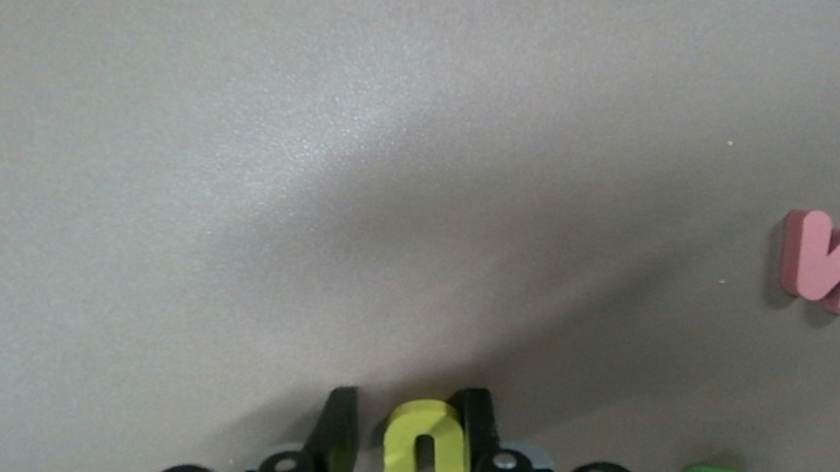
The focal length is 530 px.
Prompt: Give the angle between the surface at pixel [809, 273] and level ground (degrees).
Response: 2

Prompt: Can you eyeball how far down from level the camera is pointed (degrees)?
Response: 83

